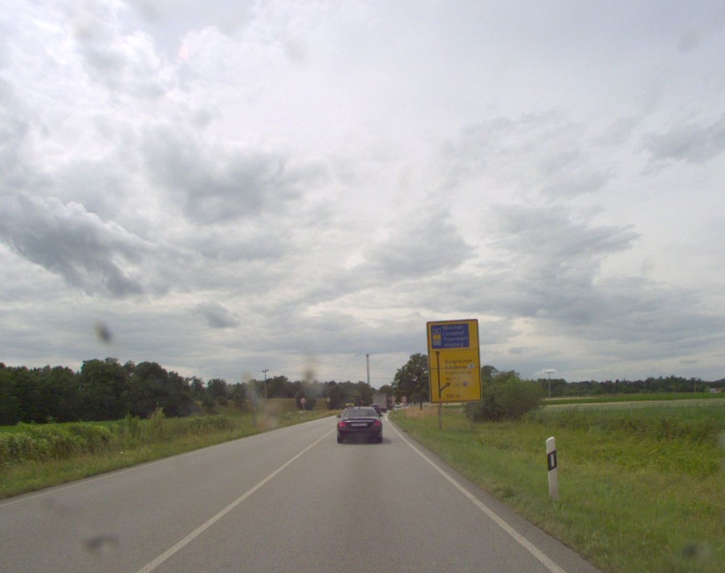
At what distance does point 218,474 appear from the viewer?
12.4 meters

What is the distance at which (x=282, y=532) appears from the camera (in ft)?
20.8

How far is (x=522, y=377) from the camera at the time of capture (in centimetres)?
3598

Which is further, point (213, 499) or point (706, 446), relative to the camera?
point (706, 446)

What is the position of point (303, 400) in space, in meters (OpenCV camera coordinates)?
(-7.21, 13.62, 65.98)

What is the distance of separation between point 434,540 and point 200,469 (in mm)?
9368

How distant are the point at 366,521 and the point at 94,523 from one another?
12.2 feet

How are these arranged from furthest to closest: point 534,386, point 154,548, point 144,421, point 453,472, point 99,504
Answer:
point 534,386, point 144,421, point 453,472, point 99,504, point 154,548

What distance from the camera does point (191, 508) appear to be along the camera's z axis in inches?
311

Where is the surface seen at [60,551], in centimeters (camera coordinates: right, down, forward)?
(-333, 283, 558)

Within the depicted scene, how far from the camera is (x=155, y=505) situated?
326 inches

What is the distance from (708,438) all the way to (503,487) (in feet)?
36.1

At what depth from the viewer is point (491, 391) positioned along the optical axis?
38.8 metres

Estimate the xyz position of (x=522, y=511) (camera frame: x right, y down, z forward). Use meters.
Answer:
(2.20, 3.01, 7.16)

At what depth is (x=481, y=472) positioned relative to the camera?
10707 mm

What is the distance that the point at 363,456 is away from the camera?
51.8ft

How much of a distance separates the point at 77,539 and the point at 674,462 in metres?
13.1

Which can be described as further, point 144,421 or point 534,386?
point 534,386

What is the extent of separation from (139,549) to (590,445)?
1644 centimetres

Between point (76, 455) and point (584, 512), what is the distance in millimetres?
15565

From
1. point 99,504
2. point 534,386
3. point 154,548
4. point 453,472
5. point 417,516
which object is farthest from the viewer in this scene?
point 534,386

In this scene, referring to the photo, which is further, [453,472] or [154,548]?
[453,472]

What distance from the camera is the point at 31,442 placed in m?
17.1
